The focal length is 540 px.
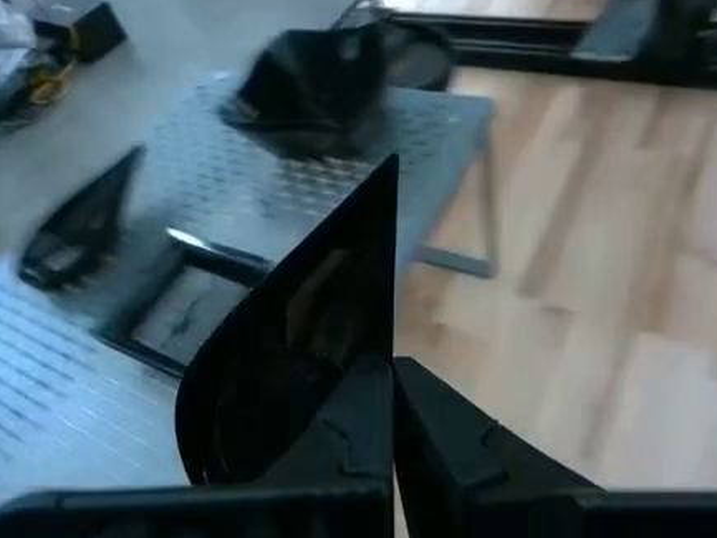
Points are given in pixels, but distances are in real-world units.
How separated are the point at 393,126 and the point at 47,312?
22.5 cm

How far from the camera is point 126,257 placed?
0.299 m

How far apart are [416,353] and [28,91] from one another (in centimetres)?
294.1

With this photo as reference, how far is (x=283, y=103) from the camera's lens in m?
0.313

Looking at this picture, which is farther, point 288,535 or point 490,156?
point 490,156

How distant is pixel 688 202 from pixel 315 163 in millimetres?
318

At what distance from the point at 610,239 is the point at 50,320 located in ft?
1.320

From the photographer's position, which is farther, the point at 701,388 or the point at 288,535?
the point at 701,388

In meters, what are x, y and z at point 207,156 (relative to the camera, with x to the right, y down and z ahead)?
(-0.096, -0.071, 0.340)

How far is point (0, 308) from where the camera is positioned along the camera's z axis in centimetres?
30.4

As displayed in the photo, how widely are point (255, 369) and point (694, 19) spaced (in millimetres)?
539

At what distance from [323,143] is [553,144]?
0.300 meters

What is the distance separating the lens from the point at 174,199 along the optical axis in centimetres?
32.1

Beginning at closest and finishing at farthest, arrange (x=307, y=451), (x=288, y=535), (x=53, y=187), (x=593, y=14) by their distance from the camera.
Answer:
(x=288, y=535), (x=307, y=451), (x=593, y=14), (x=53, y=187)

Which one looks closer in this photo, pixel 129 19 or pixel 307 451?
pixel 307 451

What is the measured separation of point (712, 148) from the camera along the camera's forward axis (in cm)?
46.9

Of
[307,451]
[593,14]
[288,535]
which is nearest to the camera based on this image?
[288,535]

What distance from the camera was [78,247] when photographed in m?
0.292

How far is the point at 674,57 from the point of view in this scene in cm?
50.7

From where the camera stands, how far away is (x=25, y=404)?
258 millimetres

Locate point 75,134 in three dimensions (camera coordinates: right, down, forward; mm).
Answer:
(-1258, -595, 2355)

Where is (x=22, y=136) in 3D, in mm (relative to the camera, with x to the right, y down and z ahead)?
(-1559, -613, 2447)

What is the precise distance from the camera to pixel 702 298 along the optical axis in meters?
0.386
